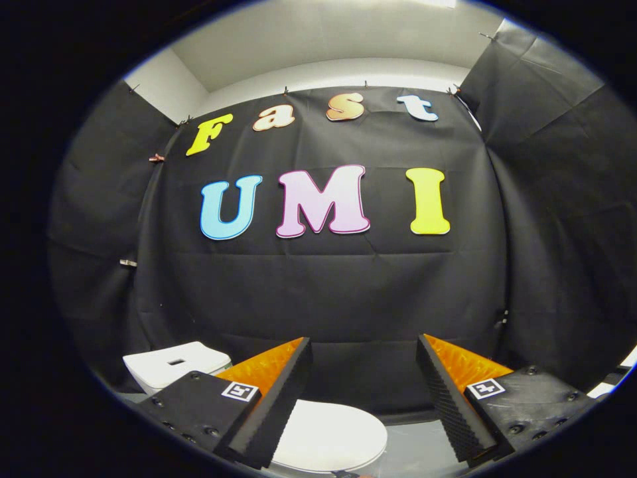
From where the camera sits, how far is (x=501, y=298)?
55.9 centimetres

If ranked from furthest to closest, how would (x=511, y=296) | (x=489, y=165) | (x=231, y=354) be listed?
(x=231, y=354) > (x=489, y=165) > (x=511, y=296)

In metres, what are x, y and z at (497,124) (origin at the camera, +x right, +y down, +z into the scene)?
(0.709, -0.591, 0.559)

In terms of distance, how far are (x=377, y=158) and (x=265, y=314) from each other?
83.0cm

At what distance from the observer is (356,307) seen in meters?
0.693

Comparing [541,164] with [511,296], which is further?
[511,296]

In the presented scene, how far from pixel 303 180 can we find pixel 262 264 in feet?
1.331

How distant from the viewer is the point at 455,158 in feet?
2.399

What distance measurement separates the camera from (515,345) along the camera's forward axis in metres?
0.442

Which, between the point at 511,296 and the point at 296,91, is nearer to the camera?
the point at 511,296

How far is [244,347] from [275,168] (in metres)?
0.876

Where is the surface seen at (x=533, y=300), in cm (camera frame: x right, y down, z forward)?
(70.4, 23.7, 42.8)

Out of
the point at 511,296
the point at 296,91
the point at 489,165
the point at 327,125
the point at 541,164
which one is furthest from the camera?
the point at 296,91

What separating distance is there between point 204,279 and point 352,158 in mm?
870

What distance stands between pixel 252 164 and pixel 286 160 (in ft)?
0.575

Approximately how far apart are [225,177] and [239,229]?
13.37 inches

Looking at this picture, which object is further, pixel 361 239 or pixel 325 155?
pixel 325 155

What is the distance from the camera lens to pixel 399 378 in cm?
59.2

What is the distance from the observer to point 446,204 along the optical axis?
0.697m

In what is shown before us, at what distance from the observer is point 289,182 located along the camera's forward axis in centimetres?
86.4

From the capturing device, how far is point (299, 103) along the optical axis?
1.030 meters

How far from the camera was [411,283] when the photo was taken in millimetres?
665

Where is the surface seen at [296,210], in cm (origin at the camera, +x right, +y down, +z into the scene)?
(-8.5, -12.5, 82.3)
